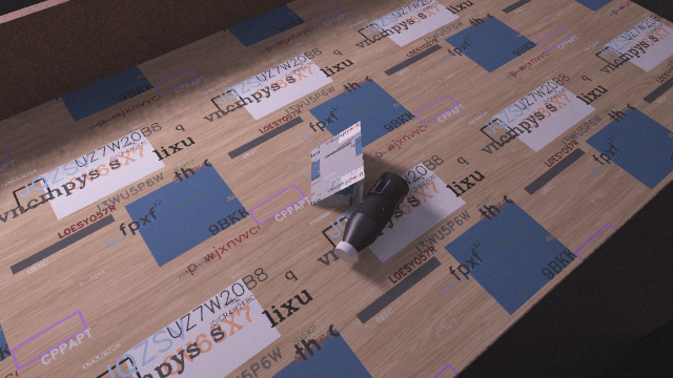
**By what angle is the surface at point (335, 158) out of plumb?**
Approximately 48°.

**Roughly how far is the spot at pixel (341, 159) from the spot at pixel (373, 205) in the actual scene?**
Approximately 0.098m.

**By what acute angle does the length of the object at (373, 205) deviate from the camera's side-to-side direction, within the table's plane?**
Approximately 57°.

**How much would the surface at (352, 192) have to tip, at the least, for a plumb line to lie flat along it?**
Approximately 0°.

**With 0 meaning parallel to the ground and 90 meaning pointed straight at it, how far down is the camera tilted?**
Approximately 55°.

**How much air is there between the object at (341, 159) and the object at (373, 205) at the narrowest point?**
Approximately 0.005m.

